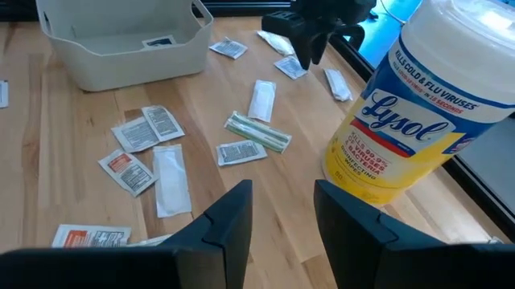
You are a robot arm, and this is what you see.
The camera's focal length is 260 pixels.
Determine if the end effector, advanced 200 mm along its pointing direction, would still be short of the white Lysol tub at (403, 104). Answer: nope
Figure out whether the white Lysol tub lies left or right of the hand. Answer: right
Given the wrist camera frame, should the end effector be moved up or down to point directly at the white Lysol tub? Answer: up
